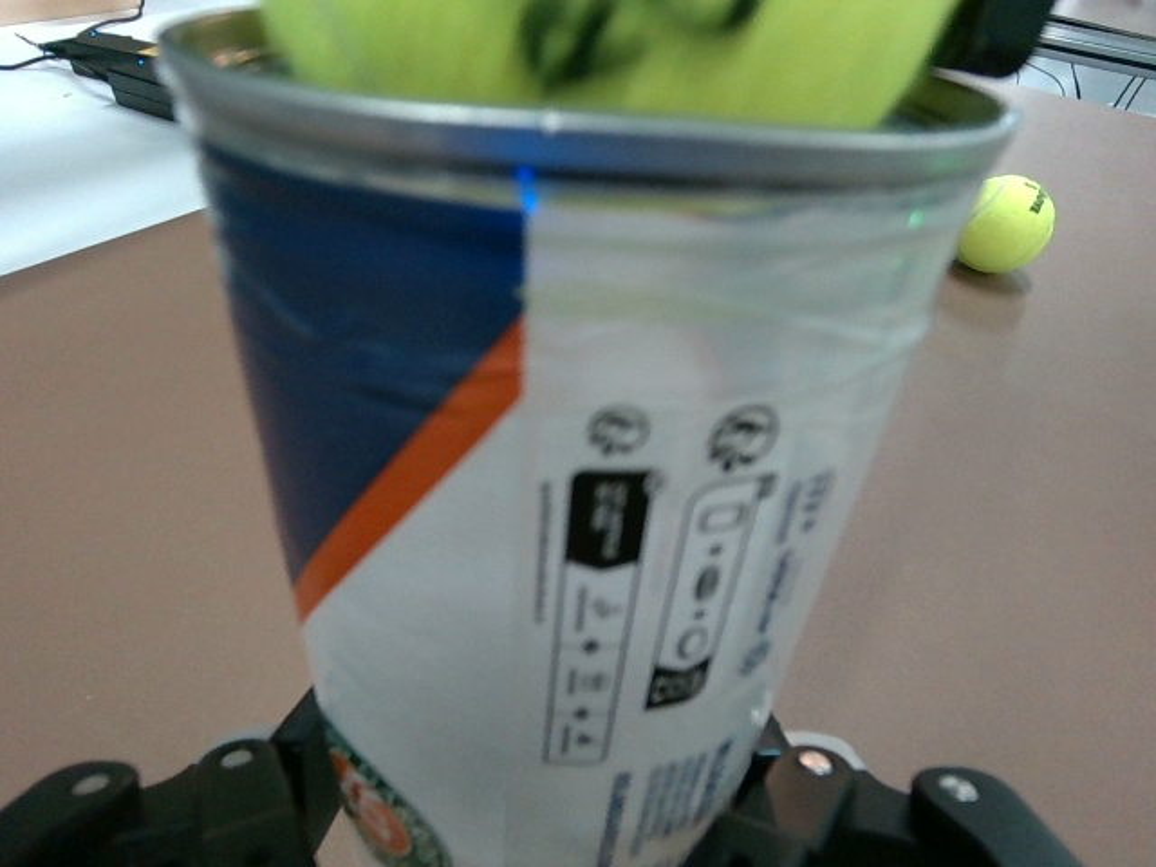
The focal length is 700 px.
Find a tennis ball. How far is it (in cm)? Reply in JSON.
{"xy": [615, 55], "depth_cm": 6.1}
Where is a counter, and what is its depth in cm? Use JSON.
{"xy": [147, 454], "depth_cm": 30.6}
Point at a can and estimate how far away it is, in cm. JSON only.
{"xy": [578, 490], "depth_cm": 6.4}
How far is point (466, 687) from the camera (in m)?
0.08
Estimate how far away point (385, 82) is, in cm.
6.6
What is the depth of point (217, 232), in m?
0.07
